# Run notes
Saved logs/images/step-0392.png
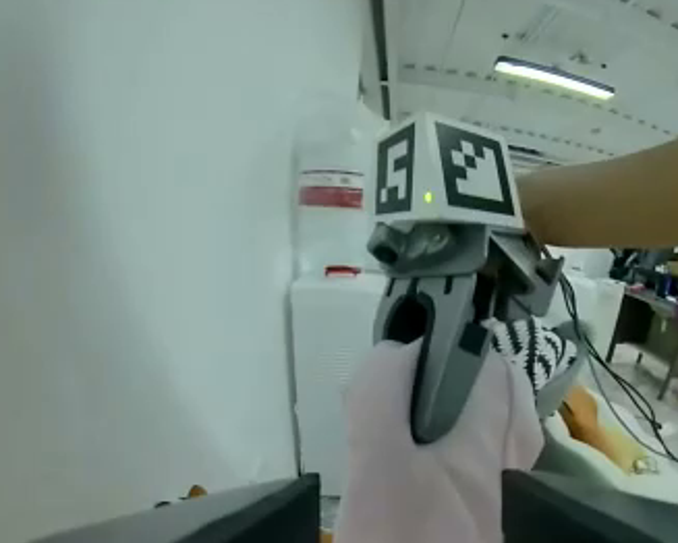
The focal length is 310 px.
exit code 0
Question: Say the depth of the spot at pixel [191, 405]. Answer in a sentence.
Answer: The estimated depth of the spot at pixel [191, 405] from the camera is 19.4 in.

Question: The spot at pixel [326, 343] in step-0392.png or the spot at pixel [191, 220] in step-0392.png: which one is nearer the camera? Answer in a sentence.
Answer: Of the spot at pixel [326, 343] in step-0392.png and the spot at pixel [191, 220] in step-0392.png, the camera is closer to the spot at pixel [191, 220] in step-0392.png.

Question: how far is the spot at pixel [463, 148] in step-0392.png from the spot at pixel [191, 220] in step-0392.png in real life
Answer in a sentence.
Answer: Going straight from the spot at pixel [191, 220] in step-0392.png to the spot at pixel [463, 148] in step-0392.png covers 18.4 in.

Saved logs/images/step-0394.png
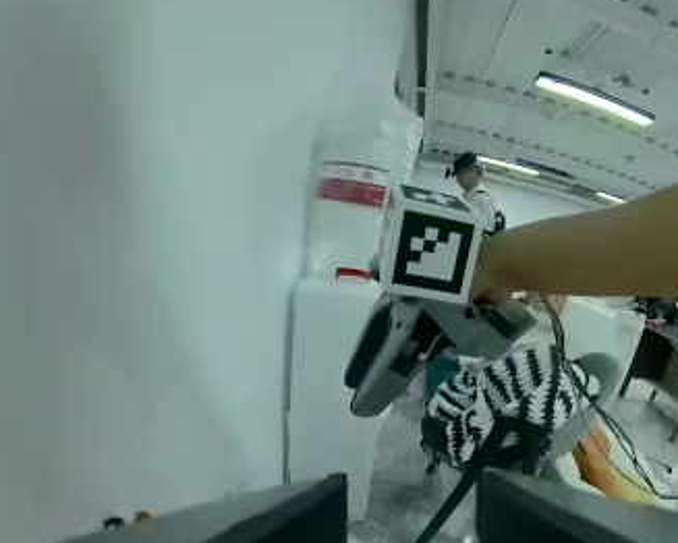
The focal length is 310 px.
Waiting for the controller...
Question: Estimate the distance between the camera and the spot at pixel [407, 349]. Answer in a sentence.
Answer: In this image, the depth of the spot at pixel [407, 349] is roughly 9.5 in.

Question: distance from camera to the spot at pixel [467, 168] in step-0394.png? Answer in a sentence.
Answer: The camera is separated from the spot at pixel [467, 168] in step-0394.png by 82.7 in.

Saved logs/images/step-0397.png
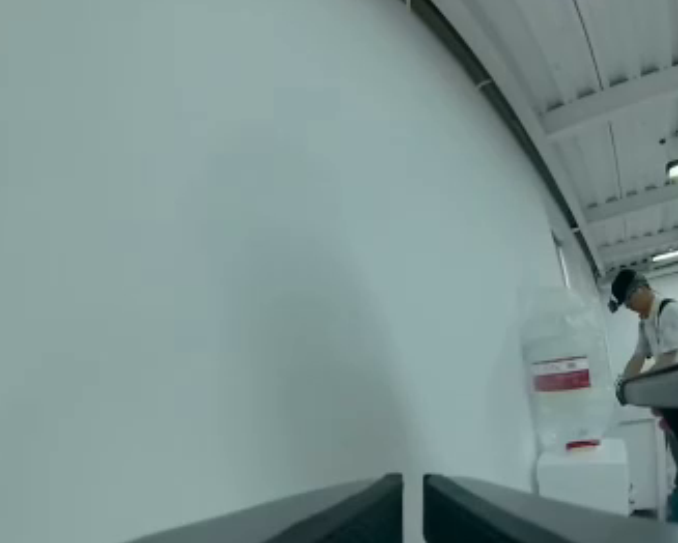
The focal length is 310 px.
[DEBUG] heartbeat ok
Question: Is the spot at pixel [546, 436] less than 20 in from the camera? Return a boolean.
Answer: false

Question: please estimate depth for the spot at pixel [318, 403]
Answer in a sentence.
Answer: Judging by eye, the spot at pixel [318, 403] is 15.6 in from the camera.

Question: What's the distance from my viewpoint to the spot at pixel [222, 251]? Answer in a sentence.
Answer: Measured from the camera, the spot at pixel [222, 251] is 15.2 in away.

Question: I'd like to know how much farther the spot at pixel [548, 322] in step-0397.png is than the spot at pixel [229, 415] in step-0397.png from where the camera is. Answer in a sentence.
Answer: The depth of the spot at pixel [548, 322] in step-0397.png minus the depth of the spot at pixel [229, 415] in step-0397.png comes out to 21.2 in.

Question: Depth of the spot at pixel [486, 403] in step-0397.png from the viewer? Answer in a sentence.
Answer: The photo places the spot at pixel [486, 403] in step-0397.png at a depth of 26.6 in.

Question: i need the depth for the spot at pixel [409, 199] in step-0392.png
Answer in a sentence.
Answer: The camera sees the spot at pixel [409, 199] in step-0392.png at a depth of 6.5 in.

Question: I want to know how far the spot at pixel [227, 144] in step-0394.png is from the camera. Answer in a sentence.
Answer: The depth of the spot at pixel [227, 144] in step-0394.png is 20.2 in.

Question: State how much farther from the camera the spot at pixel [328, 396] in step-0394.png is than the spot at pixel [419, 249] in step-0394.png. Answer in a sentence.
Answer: Relative to the camera, the spot at pixel [328, 396] in step-0394.png is deeper than the spot at pixel [419, 249] in step-0394.png by 27.0 in.

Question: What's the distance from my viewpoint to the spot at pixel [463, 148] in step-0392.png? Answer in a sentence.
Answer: From where the picture was taken, the spot at pixel [463, 148] in step-0392.png is about 6.3 in away.

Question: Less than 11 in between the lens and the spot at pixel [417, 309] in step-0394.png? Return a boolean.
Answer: true

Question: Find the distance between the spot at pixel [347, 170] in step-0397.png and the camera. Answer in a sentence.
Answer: The spot at pixel [347, 170] in step-0397.png sits 23.4 in from the camera.

